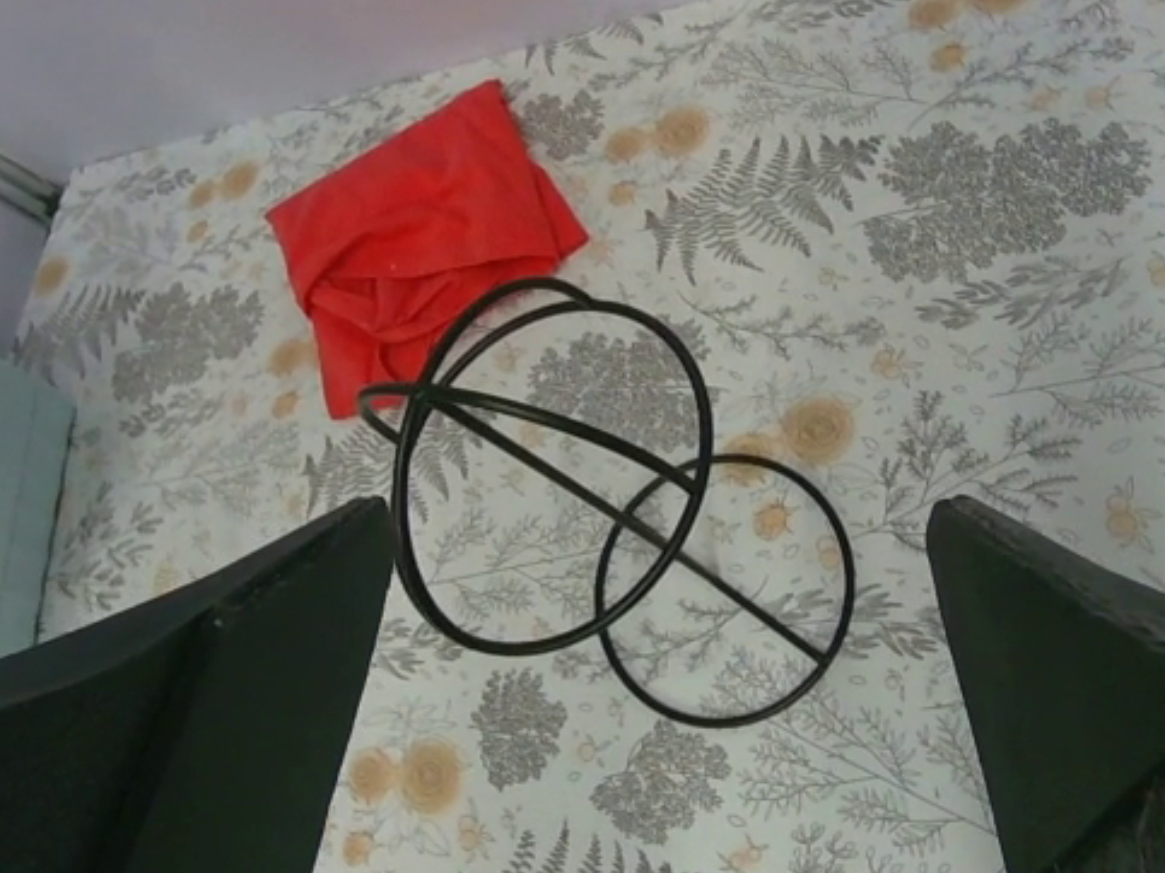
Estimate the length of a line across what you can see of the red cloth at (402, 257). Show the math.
Actual size ≈ 18.8 cm
Endpoints: (306, 315), (544, 172)
Size in the image = √((544 - 306)² + (315 - 172)²) = 278 px
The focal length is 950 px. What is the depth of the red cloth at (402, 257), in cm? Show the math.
Depth = focal length · actual size / size in the image = 950 · 18.8 / 278 = 64.2 cm
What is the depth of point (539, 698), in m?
0.520
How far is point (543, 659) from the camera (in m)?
0.527
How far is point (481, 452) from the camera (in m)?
0.597
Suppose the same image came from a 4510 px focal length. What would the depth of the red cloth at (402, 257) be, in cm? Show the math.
Depth = focal length · actual size / size in the image = 4510 · 18.8 / 278 = 305.0 cm
